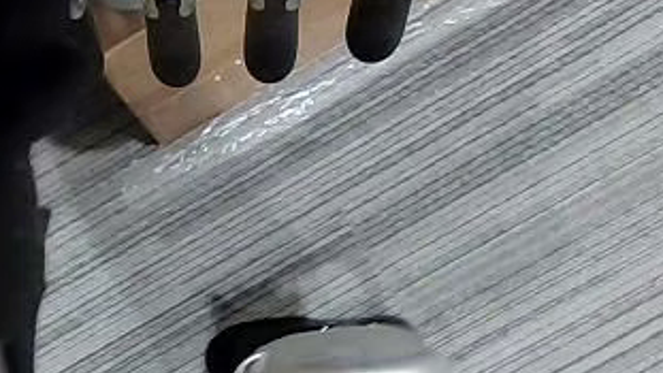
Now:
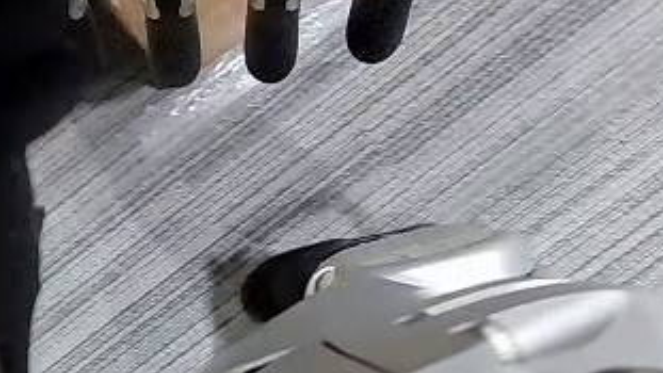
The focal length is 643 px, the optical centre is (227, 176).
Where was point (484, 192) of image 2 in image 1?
[453, 289]
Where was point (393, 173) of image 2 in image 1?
[365, 258]
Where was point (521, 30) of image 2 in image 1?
[504, 134]
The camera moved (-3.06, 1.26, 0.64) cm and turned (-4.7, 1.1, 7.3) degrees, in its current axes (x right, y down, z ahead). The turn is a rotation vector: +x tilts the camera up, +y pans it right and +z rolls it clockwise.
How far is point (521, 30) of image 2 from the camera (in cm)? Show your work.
Match in image 1: (504, 134)
Lens distortion: small
Corrected for the turn = (504, 134) rotated by (4.7, -1.1, -7.3) degrees = (482, 47)
Shift in x = 482 - 521 = -39 px
Pixels from centre = 482 - 227 = 255 px
Depth = (focal length * move right - pixels from centre * move ahead) / shift = (643 * (-3.06) - 255 * 0.64) / (-39) = (-1967.58 - 163.2) / (-39) = -2130.78 / (-39) = 54.6 cm
